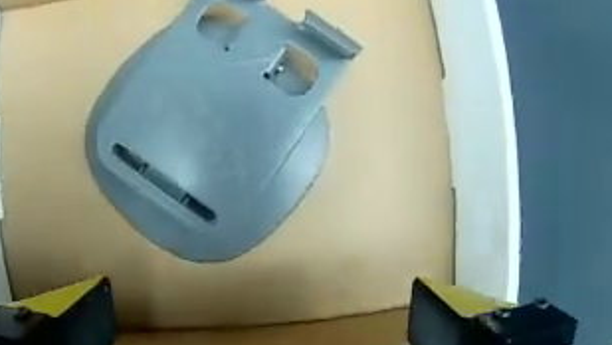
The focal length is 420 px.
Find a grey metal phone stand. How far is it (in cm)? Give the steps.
Position in the image: (208, 127)
Endpoints: (143, 233), (286, 19)
Size in the image = √((286 − 143)² + (233 − 19)²) = 257 px
True size ≈ 9.8 cm
Distance from the camera = focal length × true size ÷ size in the image = 420 × 9.8 ÷ 257 = 16.0 cm
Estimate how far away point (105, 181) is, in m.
0.156
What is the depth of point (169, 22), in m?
0.161
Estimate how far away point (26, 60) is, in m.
0.159
